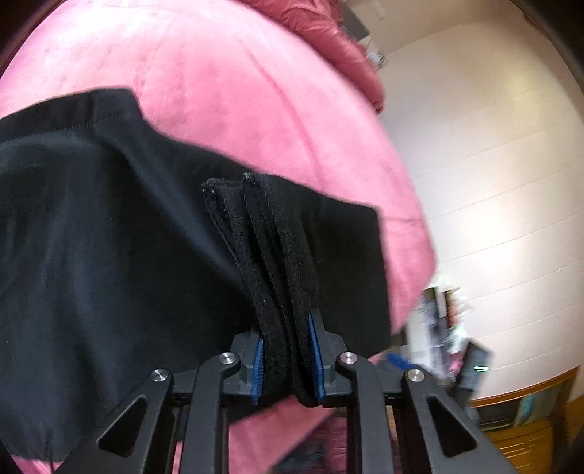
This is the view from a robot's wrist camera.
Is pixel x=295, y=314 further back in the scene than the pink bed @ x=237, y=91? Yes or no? No.
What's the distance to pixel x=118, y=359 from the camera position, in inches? Around 4 in.
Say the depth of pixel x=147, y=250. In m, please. I'd say 0.13 m.
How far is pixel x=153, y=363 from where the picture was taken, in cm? That's 11 cm.
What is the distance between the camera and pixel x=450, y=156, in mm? The depth is 1344 mm.
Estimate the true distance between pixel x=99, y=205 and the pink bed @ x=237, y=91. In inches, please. They're about 9 in apart.
